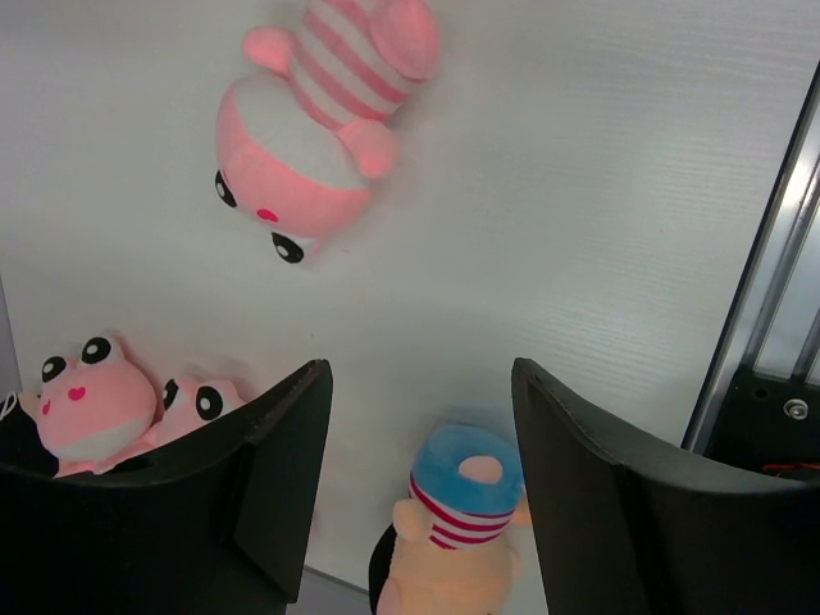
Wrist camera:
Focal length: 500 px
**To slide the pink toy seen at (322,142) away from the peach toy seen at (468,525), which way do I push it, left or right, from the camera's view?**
Left.

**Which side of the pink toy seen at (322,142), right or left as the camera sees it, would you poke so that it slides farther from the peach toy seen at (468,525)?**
Right.

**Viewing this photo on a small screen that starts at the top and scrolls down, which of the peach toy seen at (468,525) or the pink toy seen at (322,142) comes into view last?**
The peach toy.

